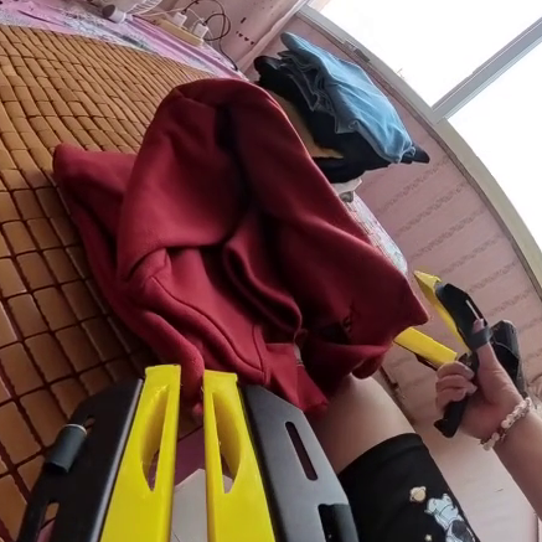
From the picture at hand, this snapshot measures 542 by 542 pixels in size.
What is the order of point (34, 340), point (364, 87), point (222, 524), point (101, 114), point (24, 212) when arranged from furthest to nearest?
point (364, 87) → point (101, 114) → point (24, 212) → point (34, 340) → point (222, 524)

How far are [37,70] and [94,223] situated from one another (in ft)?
1.435

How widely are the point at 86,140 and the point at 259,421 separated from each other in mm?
479

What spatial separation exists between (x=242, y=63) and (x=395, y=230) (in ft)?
3.931

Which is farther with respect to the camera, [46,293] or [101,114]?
[101,114]

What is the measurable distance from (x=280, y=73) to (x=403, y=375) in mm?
1697

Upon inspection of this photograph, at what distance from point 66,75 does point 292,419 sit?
0.698 m

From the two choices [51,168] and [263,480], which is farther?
[51,168]

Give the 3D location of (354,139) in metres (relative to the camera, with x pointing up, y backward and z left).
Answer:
(0.260, -0.680, -0.166)

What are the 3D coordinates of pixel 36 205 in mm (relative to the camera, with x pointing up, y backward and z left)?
(79, -302, 227)

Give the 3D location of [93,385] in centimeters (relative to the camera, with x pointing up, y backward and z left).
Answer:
(-8.3, -23.3, 13.5)

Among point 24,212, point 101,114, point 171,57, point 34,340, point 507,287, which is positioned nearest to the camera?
point 34,340

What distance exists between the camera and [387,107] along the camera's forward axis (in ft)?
2.536

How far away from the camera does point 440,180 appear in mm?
1668

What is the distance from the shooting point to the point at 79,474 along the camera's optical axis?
2.46 inches

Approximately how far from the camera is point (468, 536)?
0.859ft

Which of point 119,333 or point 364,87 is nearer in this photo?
point 119,333

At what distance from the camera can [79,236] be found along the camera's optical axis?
0.317m

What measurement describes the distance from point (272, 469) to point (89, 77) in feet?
2.406

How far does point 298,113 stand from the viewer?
2.248 ft

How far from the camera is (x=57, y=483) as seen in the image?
0.059 m

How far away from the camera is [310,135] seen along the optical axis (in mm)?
684

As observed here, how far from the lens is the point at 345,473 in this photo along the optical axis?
31.5 cm
